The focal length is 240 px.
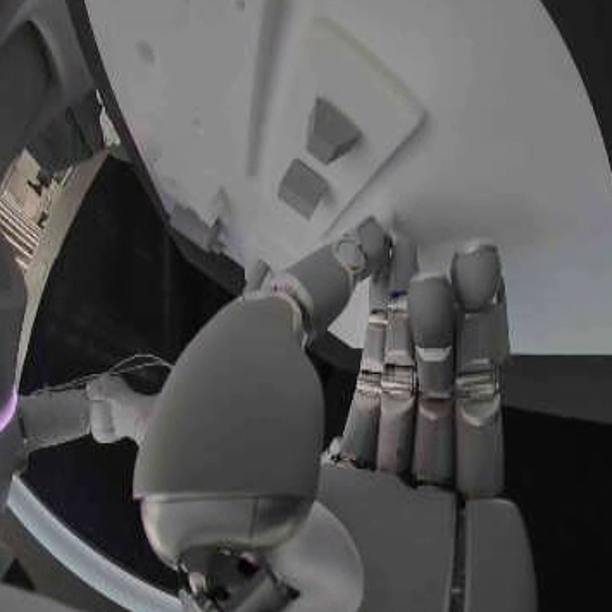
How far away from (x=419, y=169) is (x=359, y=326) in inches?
8.37

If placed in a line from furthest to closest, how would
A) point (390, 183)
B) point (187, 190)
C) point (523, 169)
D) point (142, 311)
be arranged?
point (142, 311), point (187, 190), point (390, 183), point (523, 169)

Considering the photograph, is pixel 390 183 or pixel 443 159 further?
pixel 390 183

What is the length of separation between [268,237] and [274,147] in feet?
0.315

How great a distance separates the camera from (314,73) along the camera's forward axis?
77 millimetres

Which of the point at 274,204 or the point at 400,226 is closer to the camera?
the point at 400,226

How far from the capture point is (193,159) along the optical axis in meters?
0.173

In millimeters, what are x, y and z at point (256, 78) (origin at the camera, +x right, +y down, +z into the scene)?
(-25, -86, 91)

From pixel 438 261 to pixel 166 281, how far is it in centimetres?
143.9

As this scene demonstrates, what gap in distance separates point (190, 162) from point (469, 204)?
206 millimetres

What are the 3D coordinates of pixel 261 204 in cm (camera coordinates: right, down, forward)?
(-3.8, -6.7, 18.7)

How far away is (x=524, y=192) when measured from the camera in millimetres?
65

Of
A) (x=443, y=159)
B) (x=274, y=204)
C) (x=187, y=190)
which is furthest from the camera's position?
(x=187, y=190)

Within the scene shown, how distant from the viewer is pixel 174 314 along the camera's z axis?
4.346 ft

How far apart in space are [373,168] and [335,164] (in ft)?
0.066

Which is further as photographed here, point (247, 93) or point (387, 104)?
point (247, 93)

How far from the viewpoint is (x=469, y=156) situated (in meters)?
0.073

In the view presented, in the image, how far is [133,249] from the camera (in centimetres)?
105.7

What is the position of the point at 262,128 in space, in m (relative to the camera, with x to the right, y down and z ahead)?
(-0.027, -0.084, 0.125)

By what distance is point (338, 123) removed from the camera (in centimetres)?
8.4

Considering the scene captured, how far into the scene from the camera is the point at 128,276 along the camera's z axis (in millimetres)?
1072

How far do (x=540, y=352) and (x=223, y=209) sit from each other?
310mm

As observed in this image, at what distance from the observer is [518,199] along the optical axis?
0.069m
